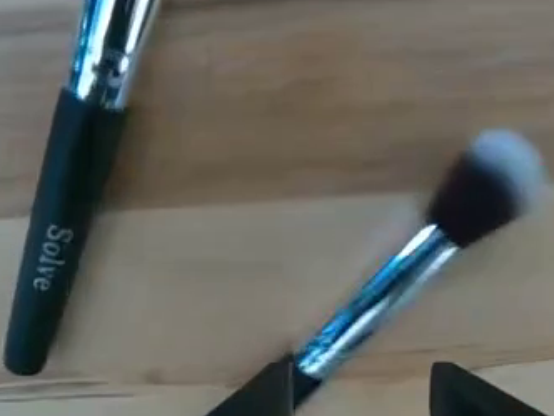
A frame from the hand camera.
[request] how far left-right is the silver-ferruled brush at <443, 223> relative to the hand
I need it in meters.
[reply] right by 0.02
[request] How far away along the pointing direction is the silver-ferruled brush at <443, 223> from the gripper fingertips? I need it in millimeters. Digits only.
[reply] 32
